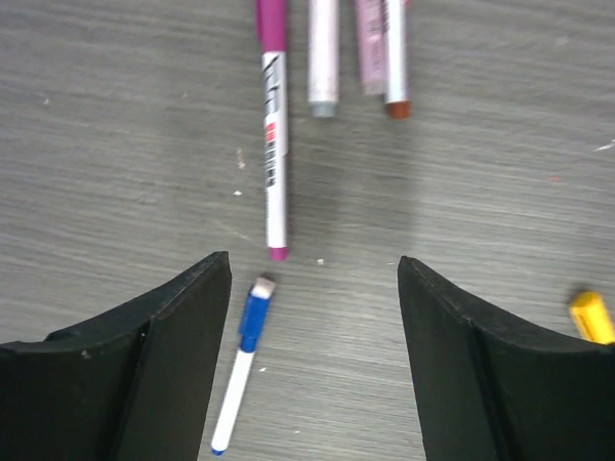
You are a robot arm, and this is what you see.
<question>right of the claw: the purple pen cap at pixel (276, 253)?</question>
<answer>Nope</answer>
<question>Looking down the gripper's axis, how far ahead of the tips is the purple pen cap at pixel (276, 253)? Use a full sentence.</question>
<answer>Looking down the gripper's axis, the fingertips are behind the purple pen cap at pixel (276, 253) by 32 mm.</answer>
